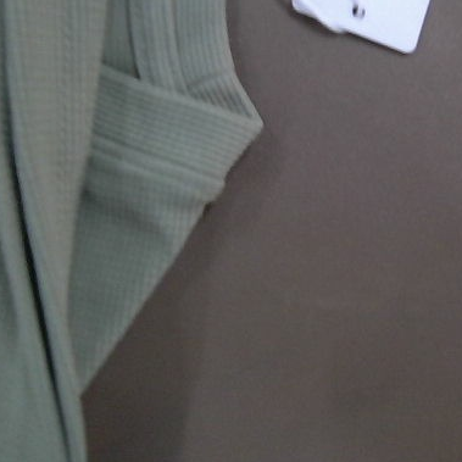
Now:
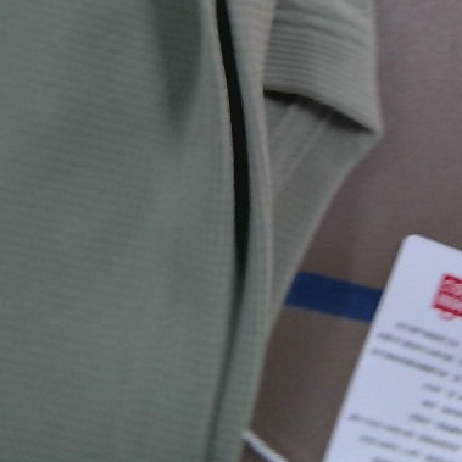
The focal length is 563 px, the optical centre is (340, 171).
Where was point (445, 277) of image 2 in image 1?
out of view
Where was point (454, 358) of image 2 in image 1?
out of view
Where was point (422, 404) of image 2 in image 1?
out of view
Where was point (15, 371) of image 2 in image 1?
out of view
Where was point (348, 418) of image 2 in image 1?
out of view
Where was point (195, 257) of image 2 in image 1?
out of view
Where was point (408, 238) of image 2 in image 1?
out of view
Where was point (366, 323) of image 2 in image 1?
out of view
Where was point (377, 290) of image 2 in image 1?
out of view
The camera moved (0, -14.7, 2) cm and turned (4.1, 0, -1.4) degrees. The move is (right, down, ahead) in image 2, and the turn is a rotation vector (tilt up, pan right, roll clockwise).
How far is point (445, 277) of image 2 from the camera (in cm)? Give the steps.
Match in image 1: out of view, so can't triangulate
Depth ~ 16.2 cm
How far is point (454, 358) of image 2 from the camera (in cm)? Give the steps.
Match in image 1: out of view, so can't triangulate
Depth ~ 16.1 cm
